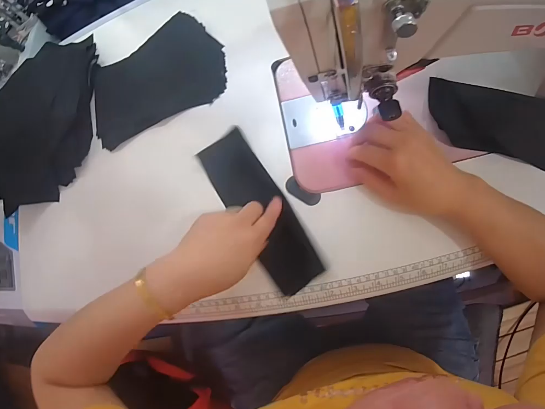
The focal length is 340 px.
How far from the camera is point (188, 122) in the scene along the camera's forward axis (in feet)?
1.38

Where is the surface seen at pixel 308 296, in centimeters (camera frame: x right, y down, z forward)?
(3.9, 9.9, 35.4)

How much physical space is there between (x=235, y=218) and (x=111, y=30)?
46.4 cm

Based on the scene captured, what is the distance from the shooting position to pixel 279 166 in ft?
1.26

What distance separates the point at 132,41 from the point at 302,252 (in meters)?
0.43

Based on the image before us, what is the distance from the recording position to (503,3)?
14.6 centimetres

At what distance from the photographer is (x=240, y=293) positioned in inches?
14.49

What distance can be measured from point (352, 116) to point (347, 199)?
0.10 meters

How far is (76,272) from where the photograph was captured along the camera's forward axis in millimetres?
424

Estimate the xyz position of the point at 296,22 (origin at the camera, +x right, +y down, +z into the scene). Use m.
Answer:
(0.015, -0.102, 0.170)

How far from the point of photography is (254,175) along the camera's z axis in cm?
38.5

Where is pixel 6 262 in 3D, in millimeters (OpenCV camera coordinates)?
(-500, 121, 486)

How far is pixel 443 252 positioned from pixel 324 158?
168 millimetres

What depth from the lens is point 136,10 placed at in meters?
0.51

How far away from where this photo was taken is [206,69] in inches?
16.89

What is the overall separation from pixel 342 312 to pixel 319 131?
1.222ft

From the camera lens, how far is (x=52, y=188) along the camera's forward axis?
0.45 meters
